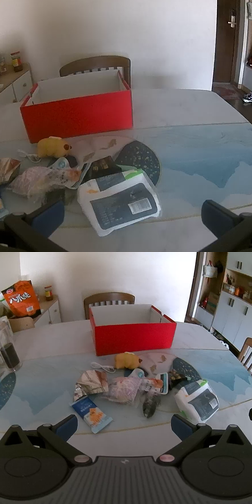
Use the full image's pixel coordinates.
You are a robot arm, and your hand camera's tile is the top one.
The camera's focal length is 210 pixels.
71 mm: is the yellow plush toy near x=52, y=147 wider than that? No.
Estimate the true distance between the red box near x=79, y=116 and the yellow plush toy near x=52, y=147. 112 mm.
